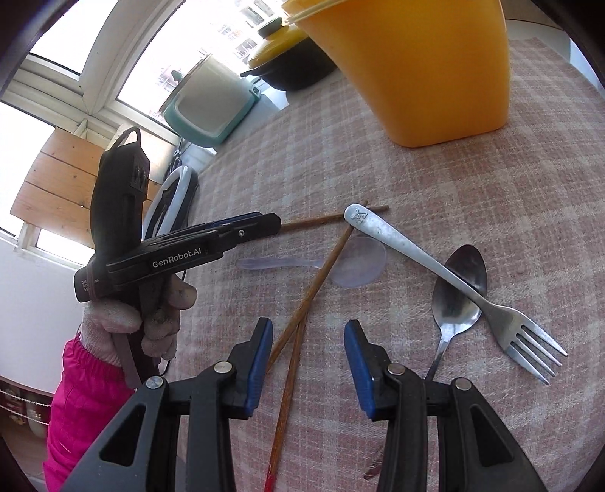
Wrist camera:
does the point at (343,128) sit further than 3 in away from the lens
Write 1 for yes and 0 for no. 1
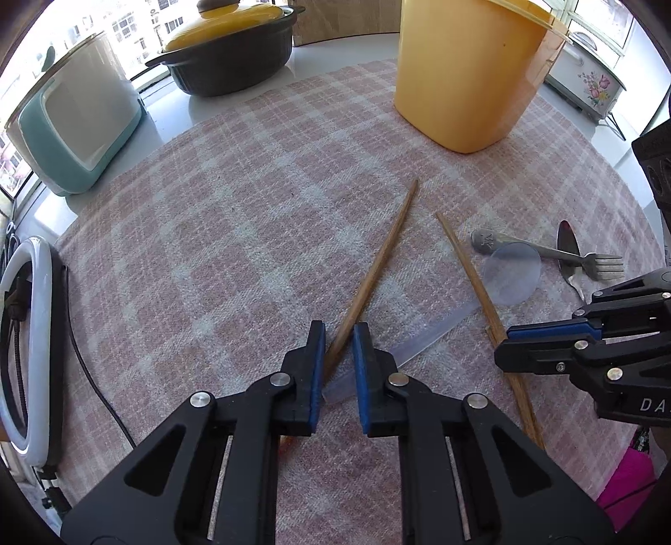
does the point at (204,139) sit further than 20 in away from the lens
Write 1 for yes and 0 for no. 0
